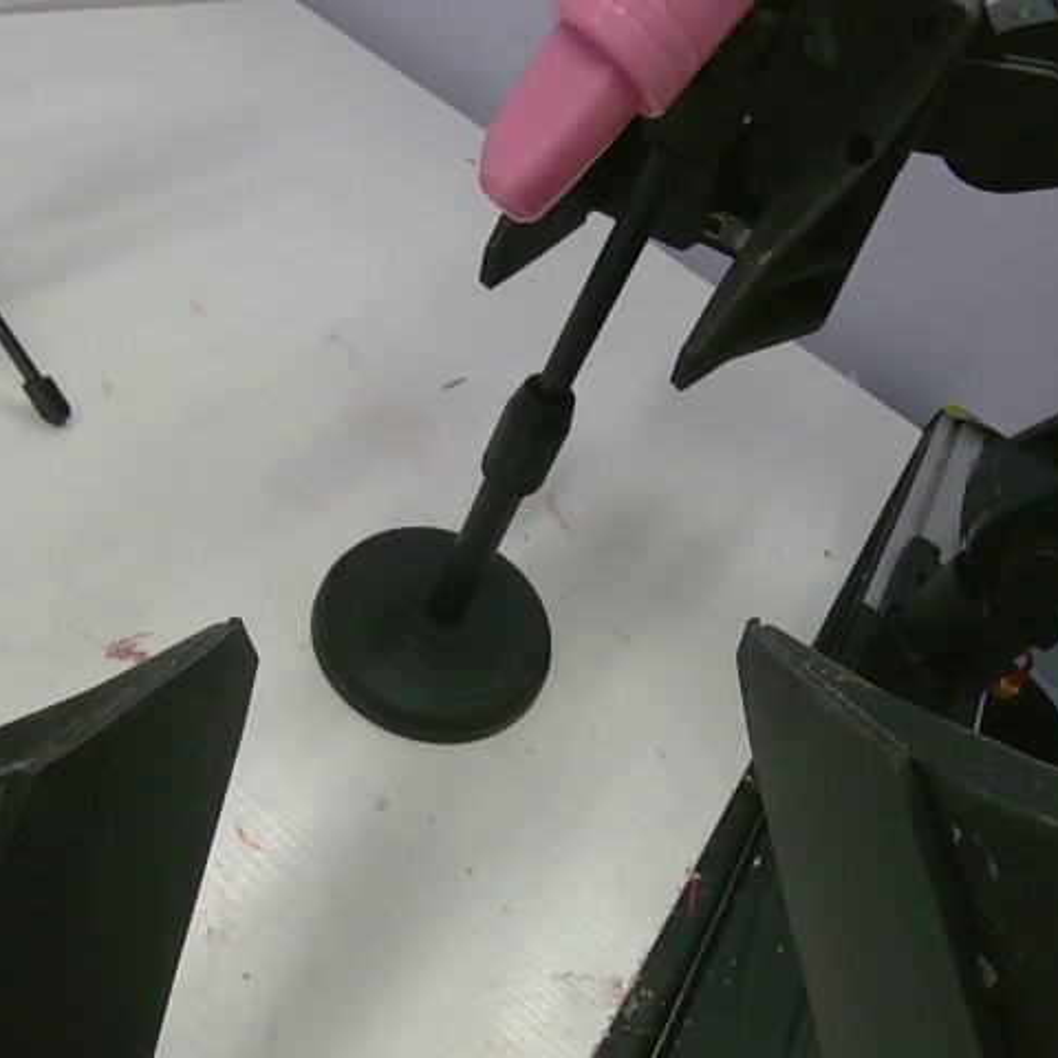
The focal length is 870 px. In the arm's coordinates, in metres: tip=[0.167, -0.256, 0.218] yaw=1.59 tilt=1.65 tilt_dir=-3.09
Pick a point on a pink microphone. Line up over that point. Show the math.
Pink microphone: pixel (616, 60)
Spot straight below the gripper: (302, 998)
Offset right in the image ≈ 0.001 m
Offset up in the image ≈ 0.101 m
Image right, in the arm's axes = (cos(yaw), sin(yaw)) = (cos(1.59), sin(1.59)) = (-0.019, 1.000)
Image up, in the arm's axes = (-sin(yaw), cos(yaw)) = (-1.000, -0.019)
Move = offset right × image right + offset up × image up = 0.001 × (-0.019, 1.000) + 0.101 × (-1.000, -0.019) = (-0.101, -0.001) m
Target = tip + move = (0.167, -0.256) + (-0.101, -0.001) = (0.066, -0.257) m
Distance to move = √((-0.101)² + (-0.001)²) = 0.101 m
Lined up to begin with (within 0.02 m)? 0.101 ≥ 0.02, so no
